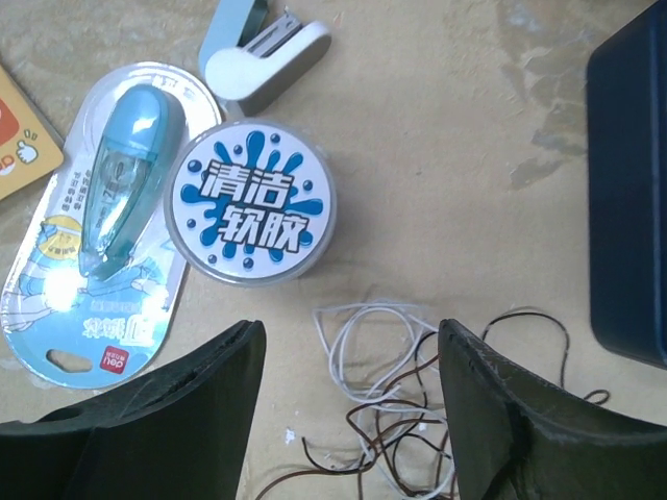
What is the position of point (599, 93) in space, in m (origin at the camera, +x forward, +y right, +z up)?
(0.233, 0.147, 0.087)

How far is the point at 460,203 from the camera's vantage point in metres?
0.243

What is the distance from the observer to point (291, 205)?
0.171m

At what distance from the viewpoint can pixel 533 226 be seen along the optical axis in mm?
244

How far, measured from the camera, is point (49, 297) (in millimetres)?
234

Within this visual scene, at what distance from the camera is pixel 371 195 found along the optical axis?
242mm

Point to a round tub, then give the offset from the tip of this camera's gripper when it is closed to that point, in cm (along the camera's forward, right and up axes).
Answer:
(249, 203), offset (2.4, -3.7, 4.4)

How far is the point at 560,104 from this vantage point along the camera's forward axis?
246 millimetres

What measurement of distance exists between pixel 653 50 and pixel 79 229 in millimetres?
291

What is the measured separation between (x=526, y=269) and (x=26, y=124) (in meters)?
0.267

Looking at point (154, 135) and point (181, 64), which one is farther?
point (181, 64)

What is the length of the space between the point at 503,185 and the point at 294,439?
0.179 metres

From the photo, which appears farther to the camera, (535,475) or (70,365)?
(70,365)

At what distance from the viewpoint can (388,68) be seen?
0.245 meters

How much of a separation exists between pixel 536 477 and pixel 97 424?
0.062 m

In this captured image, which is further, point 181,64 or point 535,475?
point 181,64

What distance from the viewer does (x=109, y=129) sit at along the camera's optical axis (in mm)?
220

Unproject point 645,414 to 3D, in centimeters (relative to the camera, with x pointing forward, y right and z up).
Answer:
(24.2, 18.2, -9.6)
